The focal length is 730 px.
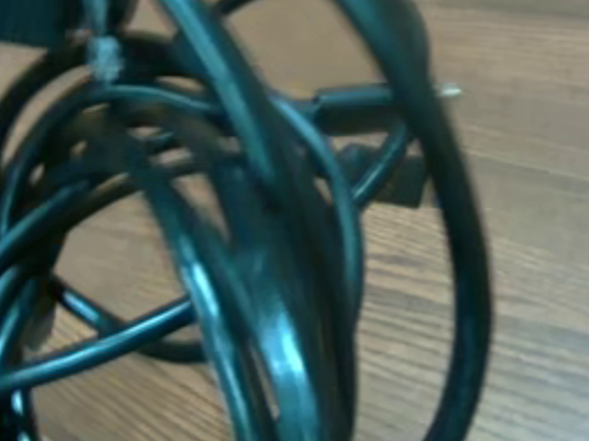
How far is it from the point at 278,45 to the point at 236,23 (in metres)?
0.06

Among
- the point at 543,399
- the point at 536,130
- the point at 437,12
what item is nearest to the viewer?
the point at 543,399

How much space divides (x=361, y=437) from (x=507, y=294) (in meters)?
0.12

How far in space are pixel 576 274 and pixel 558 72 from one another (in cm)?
17.9

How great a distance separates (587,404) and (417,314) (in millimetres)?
101

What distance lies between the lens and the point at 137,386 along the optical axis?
0.43 meters

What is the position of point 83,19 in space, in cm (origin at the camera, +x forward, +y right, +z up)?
(9.5, -2.8, 2.6)

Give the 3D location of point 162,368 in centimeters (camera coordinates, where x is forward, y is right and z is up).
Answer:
(43.2, -8.0, -8.9)

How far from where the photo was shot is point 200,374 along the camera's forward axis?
1.392 ft

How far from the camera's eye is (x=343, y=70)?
58.5cm

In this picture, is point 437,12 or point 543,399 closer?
point 543,399

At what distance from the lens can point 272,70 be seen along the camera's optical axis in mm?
605

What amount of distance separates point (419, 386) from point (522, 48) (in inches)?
11.46

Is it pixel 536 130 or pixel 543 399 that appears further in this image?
pixel 536 130

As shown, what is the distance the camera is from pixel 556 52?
21.46 inches

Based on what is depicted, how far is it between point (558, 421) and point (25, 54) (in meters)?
0.59

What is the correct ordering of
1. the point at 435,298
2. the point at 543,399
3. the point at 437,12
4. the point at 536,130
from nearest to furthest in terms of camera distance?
the point at 543,399
the point at 435,298
the point at 536,130
the point at 437,12

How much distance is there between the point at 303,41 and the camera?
0.62 metres

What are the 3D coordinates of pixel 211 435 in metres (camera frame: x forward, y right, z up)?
(0.397, -0.046, -0.119)

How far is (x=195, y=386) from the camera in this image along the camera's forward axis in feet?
1.38

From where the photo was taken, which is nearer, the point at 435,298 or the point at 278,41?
the point at 435,298

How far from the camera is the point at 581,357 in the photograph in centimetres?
38.3

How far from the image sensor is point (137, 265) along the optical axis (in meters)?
0.49
